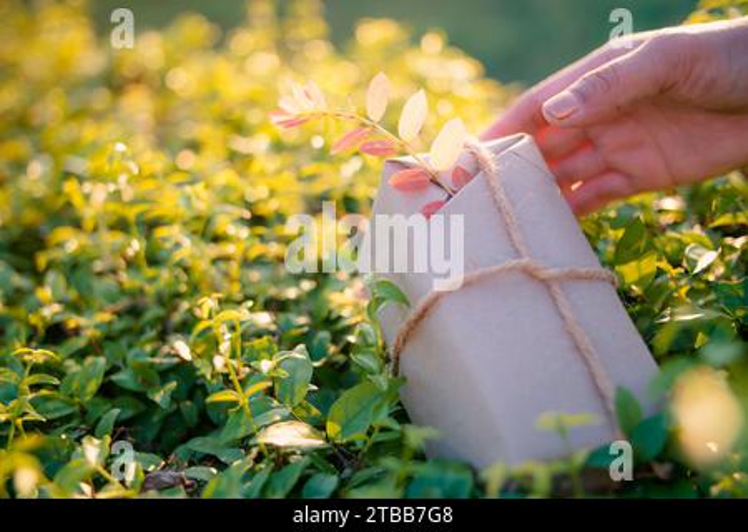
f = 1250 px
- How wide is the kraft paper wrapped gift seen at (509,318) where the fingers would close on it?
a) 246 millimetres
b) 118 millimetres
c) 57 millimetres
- b
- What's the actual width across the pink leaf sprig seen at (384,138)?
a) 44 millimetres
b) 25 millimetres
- a
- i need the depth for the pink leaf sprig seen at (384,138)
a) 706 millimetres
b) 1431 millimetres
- a
